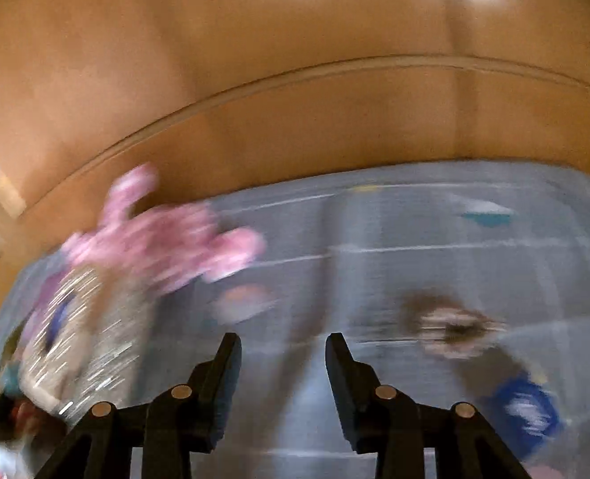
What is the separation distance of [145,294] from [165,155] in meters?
0.27

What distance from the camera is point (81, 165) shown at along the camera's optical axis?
17.17 inches

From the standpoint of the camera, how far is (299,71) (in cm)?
32.5

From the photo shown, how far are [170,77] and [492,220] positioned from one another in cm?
48.0

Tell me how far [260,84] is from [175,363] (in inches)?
14.62

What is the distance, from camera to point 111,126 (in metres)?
0.38

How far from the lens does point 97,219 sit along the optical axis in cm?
55.1

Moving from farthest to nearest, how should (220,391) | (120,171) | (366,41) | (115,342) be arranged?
(120,171), (366,41), (115,342), (220,391)

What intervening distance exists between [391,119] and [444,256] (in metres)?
0.22

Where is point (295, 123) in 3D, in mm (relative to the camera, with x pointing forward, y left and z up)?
(384, -2, 173)

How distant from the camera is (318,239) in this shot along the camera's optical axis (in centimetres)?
32.0

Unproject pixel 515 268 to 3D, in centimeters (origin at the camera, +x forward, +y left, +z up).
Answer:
(22.4, -23.8, -2.4)

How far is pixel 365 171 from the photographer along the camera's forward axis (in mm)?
390

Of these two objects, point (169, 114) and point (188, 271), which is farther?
point (169, 114)

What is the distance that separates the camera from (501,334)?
0.19 metres

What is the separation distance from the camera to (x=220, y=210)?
417 millimetres

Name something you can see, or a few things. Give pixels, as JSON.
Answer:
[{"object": "blue packet", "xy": [529, 406]}]
